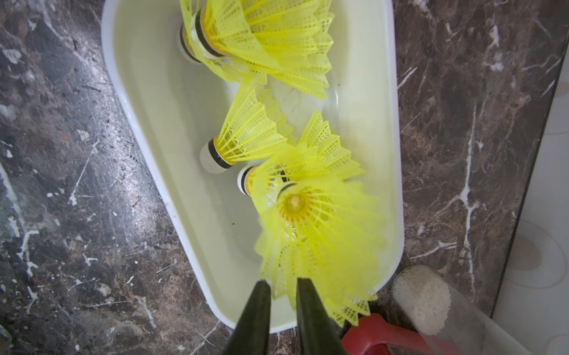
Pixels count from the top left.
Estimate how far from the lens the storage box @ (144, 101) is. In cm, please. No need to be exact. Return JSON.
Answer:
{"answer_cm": 12}
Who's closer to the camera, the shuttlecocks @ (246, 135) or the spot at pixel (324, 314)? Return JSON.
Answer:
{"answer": "spot at pixel (324, 314)"}
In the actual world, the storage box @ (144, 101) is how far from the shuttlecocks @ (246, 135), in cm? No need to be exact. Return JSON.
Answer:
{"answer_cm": 6}
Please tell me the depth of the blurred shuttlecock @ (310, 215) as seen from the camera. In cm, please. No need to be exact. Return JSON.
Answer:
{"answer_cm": 15}
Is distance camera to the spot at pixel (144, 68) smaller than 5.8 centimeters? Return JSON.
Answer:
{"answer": false}
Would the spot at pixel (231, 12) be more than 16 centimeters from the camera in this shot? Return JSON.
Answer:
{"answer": false}
